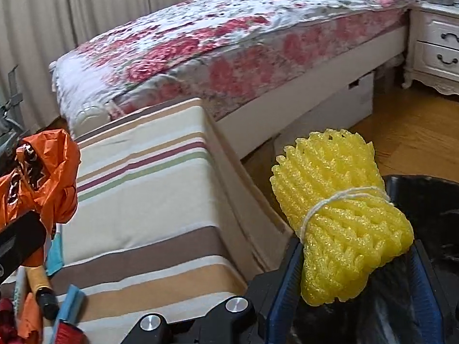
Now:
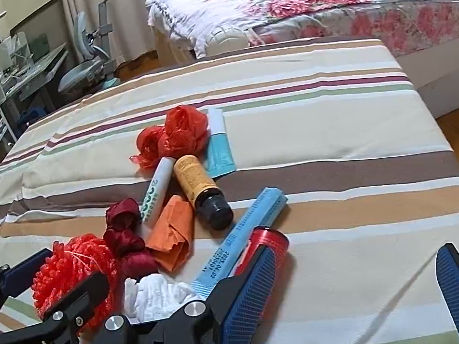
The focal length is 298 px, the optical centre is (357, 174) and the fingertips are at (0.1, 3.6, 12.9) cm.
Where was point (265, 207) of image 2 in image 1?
[69, 302]
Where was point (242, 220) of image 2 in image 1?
[59, 313]
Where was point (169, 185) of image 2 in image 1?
[25, 284]
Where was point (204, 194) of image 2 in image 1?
[39, 292]
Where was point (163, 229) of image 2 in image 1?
[23, 321]
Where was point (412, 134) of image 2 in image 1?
[181, 214]
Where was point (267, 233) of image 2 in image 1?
[63, 326]
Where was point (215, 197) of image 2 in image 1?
[45, 295]
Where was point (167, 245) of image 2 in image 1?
[25, 334]
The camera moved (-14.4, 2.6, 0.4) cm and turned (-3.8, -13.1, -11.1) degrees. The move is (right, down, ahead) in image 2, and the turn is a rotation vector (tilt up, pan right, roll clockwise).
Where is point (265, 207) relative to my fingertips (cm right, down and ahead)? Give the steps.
In image 1: (69, 302)
Lens distortion: too large to triangulate
Estimated depth ~ 18.0 cm
Right of the camera = (x - centre x) * depth / focal length = (265 - 357) * 18.0 / 298 = -5.6 cm
Down from the camera = (y - centre y) * depth / focal length = (207 - 174) * 18.0 / 298 = 2.0 cm
From the fingertips = (right, down, depth) - fingertips = (-5.6, 2.0, 18.0) - (0.1, 3.6, 12.9) = (-5.7, -1.6, 5.1) cm
Between the fingers? no
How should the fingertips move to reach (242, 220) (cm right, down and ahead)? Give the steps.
In image 1: (59, 313)
Lens distortion: too large to triangulate
Estimated depth ~ 17.5 cm
Right of the camera ~ -7.2 cm
Down from the camera ~ 2.8 cm
From the fingertips = (right, down, depth) - fingertips = (-7.2, 2.8, 17.5) - (0.1, 3.6, 12.9) = (-7.3, -0.8, 4.6) cm
Between the fingers? no
